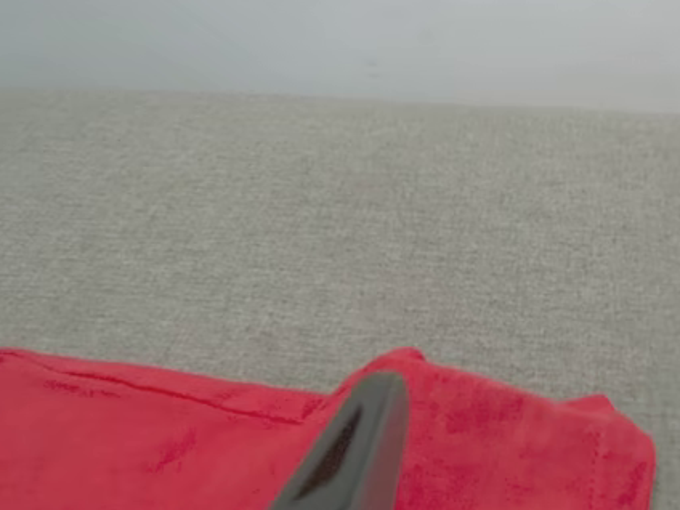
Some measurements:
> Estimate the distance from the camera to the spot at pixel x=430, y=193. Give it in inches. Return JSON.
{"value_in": 12.5}
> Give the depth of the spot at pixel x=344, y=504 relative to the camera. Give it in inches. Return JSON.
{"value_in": 3.3}
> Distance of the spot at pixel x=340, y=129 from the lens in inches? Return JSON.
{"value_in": 15.1}
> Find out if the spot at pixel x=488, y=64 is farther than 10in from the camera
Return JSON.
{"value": true}
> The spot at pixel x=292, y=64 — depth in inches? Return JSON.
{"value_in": 22.8}
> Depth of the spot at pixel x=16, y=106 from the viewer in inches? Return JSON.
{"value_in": 17.6}
